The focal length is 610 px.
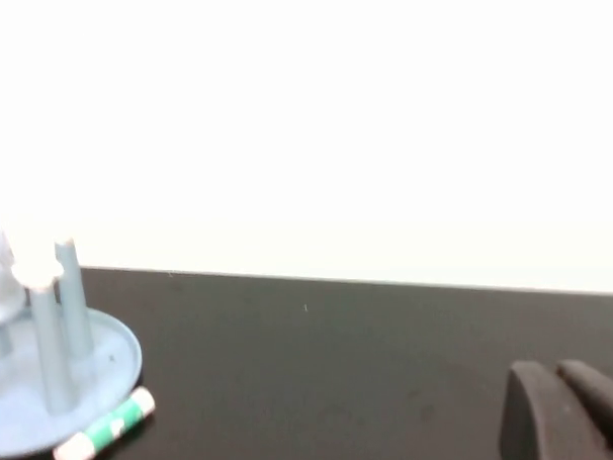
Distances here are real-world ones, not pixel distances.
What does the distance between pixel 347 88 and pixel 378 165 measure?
0.241ft

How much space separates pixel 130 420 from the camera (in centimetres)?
39.9

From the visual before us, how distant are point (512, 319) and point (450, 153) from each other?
15.6 centimetres

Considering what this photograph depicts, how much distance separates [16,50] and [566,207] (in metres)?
0.489

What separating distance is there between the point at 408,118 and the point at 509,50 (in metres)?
0.094

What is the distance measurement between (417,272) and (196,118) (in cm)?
25.0

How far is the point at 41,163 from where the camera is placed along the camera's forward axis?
537 millimetres

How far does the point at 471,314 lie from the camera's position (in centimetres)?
54.1

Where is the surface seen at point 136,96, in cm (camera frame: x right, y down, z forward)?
(-14.2, -11.2, 51.2)

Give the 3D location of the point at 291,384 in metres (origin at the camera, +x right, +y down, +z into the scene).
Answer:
(-0.011, 0.114, 0.448)

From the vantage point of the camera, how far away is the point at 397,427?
41.9 centimetres

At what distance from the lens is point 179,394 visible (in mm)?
431

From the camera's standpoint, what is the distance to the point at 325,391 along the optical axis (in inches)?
17.47

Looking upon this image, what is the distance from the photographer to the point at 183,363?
0.459 meters

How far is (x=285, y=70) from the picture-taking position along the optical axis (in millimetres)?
502

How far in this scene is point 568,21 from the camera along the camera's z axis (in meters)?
0.488

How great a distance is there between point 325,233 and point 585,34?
0.267 m

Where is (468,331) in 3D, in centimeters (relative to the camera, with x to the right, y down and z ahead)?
(13.7, 8.6, 52.0)
